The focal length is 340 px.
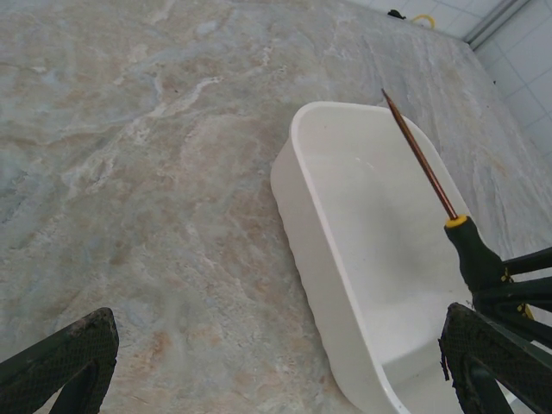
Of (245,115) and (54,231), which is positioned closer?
(54,231)

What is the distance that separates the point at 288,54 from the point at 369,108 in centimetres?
14.9

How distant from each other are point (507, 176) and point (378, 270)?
0.347 m

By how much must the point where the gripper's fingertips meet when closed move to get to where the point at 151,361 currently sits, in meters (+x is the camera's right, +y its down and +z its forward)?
(-0.074, 0.057, 0.102)

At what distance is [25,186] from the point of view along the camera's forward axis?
210 mm

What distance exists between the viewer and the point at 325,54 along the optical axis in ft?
1.414

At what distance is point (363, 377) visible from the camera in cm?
19.9

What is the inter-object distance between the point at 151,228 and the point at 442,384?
0.270 meters

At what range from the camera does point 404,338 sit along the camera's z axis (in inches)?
11.17

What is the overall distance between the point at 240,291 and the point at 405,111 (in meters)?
0.353

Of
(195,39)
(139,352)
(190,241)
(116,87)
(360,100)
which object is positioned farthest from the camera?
(360,100)

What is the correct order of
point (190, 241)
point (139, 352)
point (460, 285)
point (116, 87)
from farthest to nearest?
point (460, 285) > point (116, 87) > point (190, 241) > point (139, 352)

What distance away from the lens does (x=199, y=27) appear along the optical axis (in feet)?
1.144

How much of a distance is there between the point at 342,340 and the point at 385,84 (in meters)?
0.376

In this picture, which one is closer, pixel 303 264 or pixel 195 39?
pixel 303 264

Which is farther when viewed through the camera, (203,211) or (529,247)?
(529,247)

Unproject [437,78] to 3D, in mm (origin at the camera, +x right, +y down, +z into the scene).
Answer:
(269, -216, 554)

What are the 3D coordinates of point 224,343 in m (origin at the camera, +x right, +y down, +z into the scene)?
(-0.033, 0.088, 0.221)

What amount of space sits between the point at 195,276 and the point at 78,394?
0.497 ft

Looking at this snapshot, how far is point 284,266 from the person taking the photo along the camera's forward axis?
26.6 cm

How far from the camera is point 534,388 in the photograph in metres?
0.063

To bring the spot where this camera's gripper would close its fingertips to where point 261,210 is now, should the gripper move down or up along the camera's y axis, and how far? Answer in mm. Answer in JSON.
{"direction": "up", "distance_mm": 31}

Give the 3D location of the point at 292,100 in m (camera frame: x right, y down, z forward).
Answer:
(0.019, -0.116, 0.362)

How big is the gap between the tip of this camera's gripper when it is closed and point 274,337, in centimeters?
15.3

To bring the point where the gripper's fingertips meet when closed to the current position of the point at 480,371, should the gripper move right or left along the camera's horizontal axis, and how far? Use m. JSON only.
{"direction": "right", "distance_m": 0.049}

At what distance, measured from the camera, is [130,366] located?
0.630 ft

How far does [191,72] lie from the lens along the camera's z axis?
315mm
